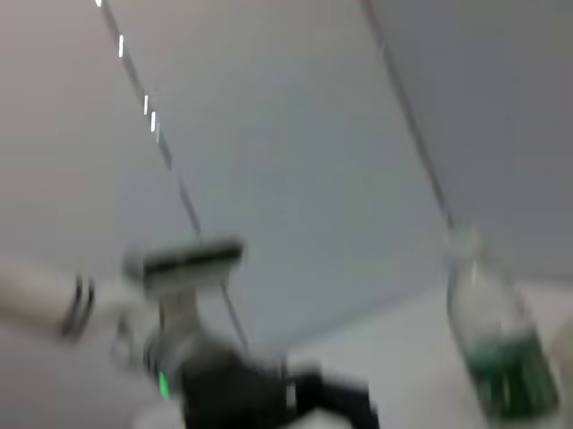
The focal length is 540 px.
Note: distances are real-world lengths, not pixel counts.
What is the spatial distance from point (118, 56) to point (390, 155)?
0.47 m

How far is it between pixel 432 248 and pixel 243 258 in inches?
13.18

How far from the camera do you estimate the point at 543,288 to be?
0.75 metres

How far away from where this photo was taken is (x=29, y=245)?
2.557 ft

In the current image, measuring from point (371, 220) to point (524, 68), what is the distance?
1.168 ft

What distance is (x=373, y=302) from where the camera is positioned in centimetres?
92.5

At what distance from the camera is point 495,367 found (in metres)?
0.40

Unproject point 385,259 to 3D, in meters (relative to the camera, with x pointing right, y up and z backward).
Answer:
(0.159, -0.075, -0.929)

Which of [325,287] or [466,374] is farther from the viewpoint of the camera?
[325,287]

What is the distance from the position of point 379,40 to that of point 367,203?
281 mm

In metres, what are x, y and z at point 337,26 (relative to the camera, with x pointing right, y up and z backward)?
(0.077, 0.321, -0.922)

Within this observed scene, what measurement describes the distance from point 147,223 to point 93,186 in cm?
9.4

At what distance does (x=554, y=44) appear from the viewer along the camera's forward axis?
596 mm

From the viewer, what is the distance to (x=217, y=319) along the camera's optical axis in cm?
85.4

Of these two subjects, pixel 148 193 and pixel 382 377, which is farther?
pixel 148 193

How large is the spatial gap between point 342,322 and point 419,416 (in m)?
0.39

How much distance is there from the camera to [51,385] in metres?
0.78

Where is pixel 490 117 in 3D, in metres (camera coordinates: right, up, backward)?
(0.271, 0.135, -0.749)

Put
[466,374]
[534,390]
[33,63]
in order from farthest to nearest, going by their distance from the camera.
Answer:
1. [33,63]
2. [466,374]
3. [534,390]

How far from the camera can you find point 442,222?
0.96 metres

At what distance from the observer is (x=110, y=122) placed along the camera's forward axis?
2.686ft

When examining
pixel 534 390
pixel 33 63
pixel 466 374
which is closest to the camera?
pixel 534 390
